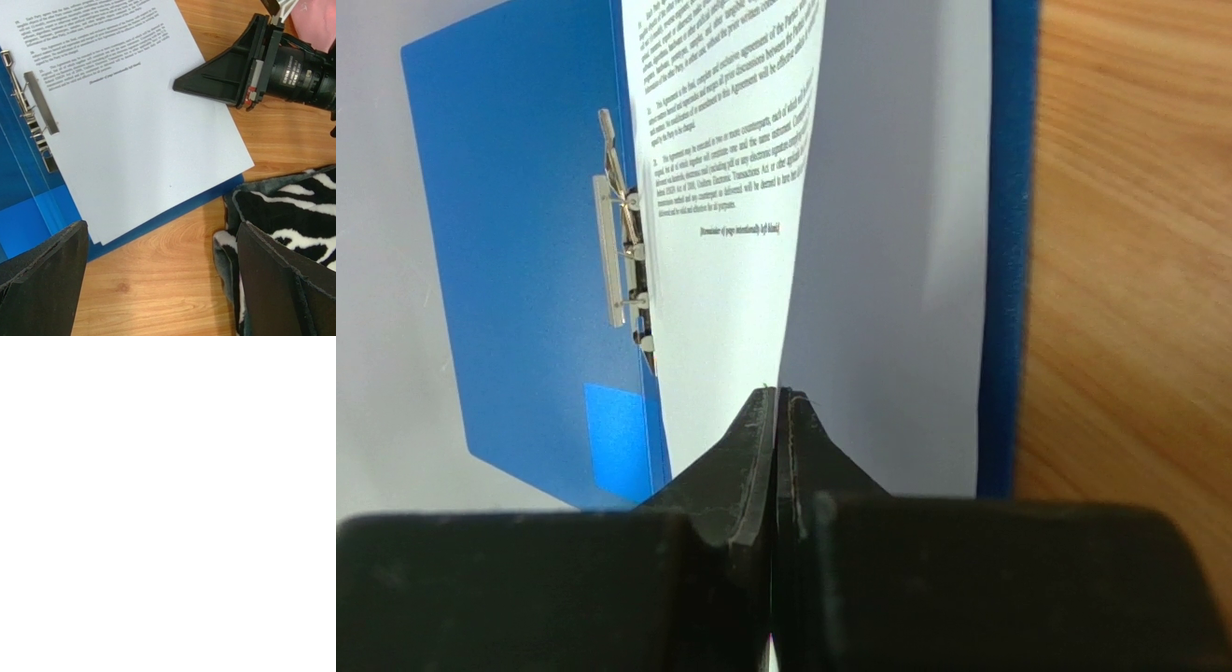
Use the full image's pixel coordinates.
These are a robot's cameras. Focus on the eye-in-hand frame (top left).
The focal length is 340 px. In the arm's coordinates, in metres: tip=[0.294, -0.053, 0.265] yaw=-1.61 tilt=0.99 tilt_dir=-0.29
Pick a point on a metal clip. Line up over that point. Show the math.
Metal clip: at (32, 116)
Where the gripper would land: (85, 218)
Gap right in the picture: about -0.060 m
Gap up in the picture: about 0.113 m
Picture right, in the arm's axes = (cos(yaw), sin(yaw)) = (cos(-1.61), sin(-1.61)) = (-0.039, -0.999)
Picture up, in the arm's axes = (-sin(yaw), cos(yaw)) = (0.999, -0.039)
Move = gap right * picture right + gap up * picture up = -0.060 * (-0.039, -0.999) + 0.113 * (0.999, -0.039) = (0.115, 0.056) m
New position = tip + move = (0.294, -0.053) + (0.115, 0.056) = (0.409, 0.003) m
Distance to move = sqrt(0.115^2 + 0.056^2) = 0.128 m
Lined up before the move (within 0.02 m)? 0.128 >= 0.02, so no
